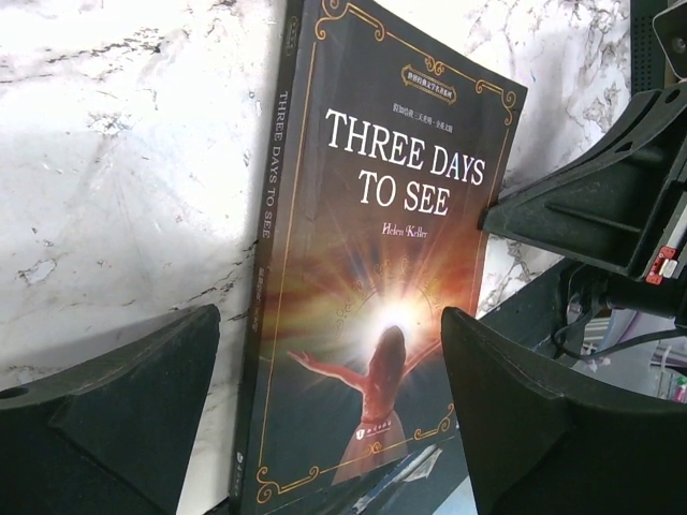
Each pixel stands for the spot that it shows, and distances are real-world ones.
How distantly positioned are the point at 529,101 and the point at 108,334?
0.267 meters

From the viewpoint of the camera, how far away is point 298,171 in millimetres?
153

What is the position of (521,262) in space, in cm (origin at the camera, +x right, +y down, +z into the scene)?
(12.7, 0.0, 30.5)

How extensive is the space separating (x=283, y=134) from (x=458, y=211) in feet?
0.368

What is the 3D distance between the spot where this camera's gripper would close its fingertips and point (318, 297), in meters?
0.024

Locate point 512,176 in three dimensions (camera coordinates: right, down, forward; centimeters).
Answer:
(10.7, -5.6, 27.2)

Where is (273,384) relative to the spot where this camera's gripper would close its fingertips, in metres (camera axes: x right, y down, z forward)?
(-0.023, 0.029, 0.017)

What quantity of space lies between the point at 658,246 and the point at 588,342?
0.267m

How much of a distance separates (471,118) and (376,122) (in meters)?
0.067

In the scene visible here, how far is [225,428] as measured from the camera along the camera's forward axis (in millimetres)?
167

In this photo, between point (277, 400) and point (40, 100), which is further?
point (277, 400)

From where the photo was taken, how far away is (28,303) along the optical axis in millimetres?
116

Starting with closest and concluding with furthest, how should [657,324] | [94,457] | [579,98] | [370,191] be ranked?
[94,457] < [370,191] < [579,98] < [657,324]

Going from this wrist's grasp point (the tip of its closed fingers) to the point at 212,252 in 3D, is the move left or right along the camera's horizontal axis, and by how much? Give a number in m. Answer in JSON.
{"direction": "left", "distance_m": 0.041}

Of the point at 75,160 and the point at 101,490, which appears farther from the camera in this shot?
the point at 75,160

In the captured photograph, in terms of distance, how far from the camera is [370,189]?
0.177 meters

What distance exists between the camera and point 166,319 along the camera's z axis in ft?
0.467

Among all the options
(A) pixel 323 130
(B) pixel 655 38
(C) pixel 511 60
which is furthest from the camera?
(B) pixel 655 38

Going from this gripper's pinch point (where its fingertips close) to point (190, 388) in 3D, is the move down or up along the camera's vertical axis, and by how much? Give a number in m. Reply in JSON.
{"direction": "down", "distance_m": 0.018}

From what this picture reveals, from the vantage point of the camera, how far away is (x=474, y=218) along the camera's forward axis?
234 mm

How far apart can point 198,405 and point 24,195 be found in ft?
0.248

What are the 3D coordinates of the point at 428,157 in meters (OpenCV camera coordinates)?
(0.038, -0.049, 0.197)

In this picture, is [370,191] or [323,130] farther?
[370,191]

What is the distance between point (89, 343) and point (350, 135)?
0.379 feet

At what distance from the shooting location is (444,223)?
0.216 meters

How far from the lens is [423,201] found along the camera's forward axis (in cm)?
20.1

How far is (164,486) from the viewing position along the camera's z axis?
10.5cm
